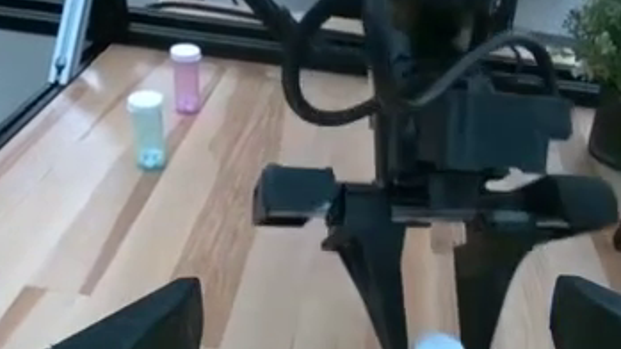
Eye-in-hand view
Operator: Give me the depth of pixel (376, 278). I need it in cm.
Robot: 26.6 cm
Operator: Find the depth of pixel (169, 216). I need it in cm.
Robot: 44.0 cm
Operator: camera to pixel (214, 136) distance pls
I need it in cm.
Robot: 54.0 cm
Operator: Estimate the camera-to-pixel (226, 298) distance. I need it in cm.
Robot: 37.6 cm
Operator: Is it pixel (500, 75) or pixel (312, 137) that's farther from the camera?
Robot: Pixel (500, 75)
